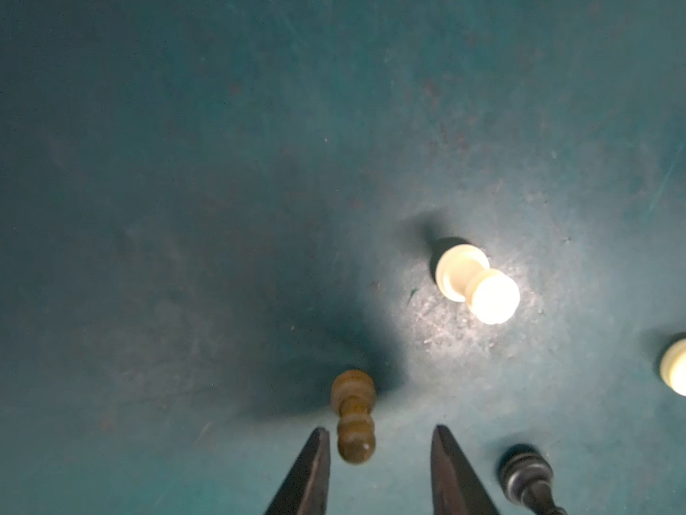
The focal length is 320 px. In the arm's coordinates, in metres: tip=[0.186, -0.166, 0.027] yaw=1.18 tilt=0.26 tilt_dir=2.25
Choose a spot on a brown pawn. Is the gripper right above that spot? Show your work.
Brown pawn: pixel (352, 387)
Going straight down, the gripper lands at: (373, 411)
Gap right in the image: about -0.008 m
Gap up in the image: about 0.013 m
Image right, in the arm's axes = (cos(yaw), sin(yaw)) = (cos(1.18), sin(1.18)) = (0.381, 0.925)
Image up, in the arm's axes = (-sin(yaw), cos(yaw)) = (-0.925, 0.381)
Move = gap right * image right + gap up * image up = -0.008 * (0.381, 0.925) + 0.013 * (-0.925, 0.381) = (-0.015, -0.002) m
Goal = tip + move = (0.186, -0.166) + (-0.015, -0.002) = (0.171, -0.168) m
Length of the move = sqrt((-0.015)^2 + (-0.002)^2) = 0.015 m
Lined up (within 0.02 m)? 0.015 < 0.02, so yes
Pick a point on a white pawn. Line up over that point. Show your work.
White pawn: pixel (469, 282)
Going straight down, the gripper lands at: (373, 411)
Gap right in the image: about 0.023 m
Gap up in the image: about 0.049 m
Image right, in the arm's axes = (cos(yaw), sin(yaw)) = (cos(1.18), sin(1.18)) = (0.381, 0.925)
Image up, in the arm's axes = (-sin(yaw), cos(yaw)) = (-0.925, 0.381)
Move = gap right * image right + gap up * image up = 0.023 * (0.381, 0.925) + 0.049 * (-0.925, 0.381) = (-0.037, 0.040) m
Goal = tip + move = (0.186, -0.166) + (-0.037, 0.040) = (0.149, -0.126) m
Length of the move = sqrt((-0.037)^2 + 0.040^2) = 0.054 m
Lined up before moving (within 0.02 m)? 0.054 >= 0.02, so no
